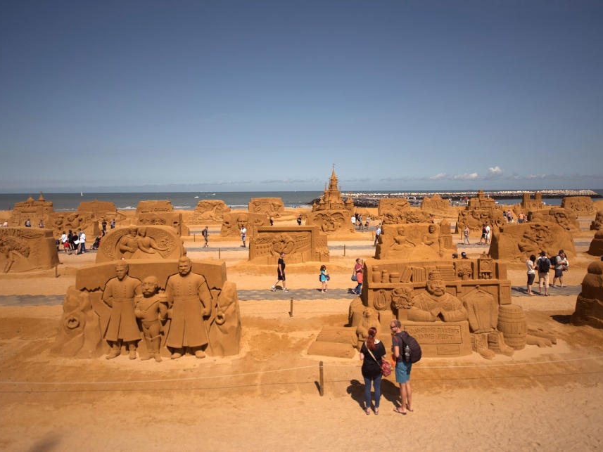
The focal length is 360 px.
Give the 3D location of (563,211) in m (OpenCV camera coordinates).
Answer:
(19.54, -1.08, 27.14)

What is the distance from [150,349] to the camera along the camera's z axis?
759 cm

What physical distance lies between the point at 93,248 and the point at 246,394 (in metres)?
21.2

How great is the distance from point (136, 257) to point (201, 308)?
23.8 feet

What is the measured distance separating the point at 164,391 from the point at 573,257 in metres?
19.1

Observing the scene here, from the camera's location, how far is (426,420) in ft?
18.5

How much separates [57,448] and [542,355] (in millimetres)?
8903

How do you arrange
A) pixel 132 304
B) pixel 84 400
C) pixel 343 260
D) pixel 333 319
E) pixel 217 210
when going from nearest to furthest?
1. pixel 84 400
2. pixel 132 304
3. pixel 333 319
4. pixel 343 260
5. pixel 217 210

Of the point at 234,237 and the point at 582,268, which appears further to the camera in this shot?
the point at 234,237

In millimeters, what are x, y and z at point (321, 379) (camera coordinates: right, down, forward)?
(340, 2655, 6285)

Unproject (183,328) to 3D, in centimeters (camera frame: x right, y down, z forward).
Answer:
(-245, 214, 757)

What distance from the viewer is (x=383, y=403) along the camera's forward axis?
239 inches

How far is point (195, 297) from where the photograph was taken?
7.63 metres

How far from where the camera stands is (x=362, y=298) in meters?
9.29

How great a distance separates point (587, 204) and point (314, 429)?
48998mm

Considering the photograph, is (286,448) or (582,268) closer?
(286,448)

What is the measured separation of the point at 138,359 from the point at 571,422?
7824mm

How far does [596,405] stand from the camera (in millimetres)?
6052

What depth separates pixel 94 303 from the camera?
7787 mm

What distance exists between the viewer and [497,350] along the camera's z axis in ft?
25.7

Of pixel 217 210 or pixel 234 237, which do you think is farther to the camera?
pixel 217 210

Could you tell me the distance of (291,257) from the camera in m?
17.8

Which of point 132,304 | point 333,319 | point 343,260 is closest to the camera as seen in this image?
point 132,304
